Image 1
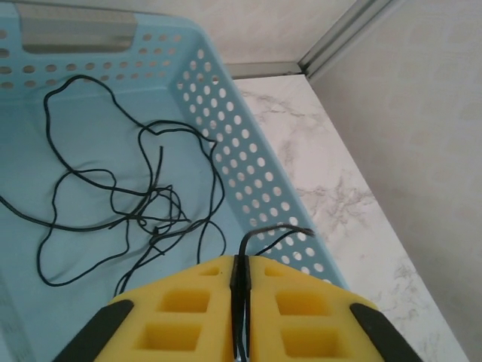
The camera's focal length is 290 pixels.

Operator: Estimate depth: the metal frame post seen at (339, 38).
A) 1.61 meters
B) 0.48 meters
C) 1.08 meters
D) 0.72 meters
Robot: B)
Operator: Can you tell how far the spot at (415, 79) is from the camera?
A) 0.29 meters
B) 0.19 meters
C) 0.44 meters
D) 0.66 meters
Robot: C)
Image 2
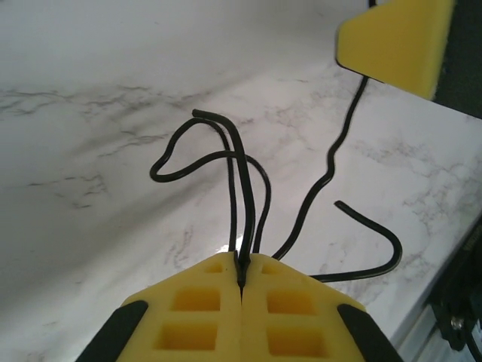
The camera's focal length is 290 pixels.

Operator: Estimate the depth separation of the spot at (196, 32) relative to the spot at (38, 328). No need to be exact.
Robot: 0.04 meters
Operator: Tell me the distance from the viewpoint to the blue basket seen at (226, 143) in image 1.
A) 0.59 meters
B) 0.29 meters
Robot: B)
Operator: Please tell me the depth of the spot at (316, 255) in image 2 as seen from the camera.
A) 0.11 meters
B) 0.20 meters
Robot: B)
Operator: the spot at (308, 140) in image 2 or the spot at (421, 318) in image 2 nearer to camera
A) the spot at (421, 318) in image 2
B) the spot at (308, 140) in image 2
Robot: B)
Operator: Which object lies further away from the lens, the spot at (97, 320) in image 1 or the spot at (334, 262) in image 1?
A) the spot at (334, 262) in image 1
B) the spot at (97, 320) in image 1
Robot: A)
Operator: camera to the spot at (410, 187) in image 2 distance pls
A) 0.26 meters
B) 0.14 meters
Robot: A)
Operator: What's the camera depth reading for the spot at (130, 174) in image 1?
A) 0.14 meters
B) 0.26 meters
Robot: B)
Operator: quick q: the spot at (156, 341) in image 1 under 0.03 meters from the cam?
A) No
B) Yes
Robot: A)
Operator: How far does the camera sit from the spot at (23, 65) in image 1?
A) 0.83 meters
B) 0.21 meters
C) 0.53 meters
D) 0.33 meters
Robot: B)
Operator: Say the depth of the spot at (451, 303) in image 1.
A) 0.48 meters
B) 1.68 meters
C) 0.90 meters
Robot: A)
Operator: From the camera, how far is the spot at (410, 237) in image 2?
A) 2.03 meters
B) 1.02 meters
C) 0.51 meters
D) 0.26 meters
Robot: D)
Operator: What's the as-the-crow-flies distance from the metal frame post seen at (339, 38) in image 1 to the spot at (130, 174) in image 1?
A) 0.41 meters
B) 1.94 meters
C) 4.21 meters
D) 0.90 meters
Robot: A)
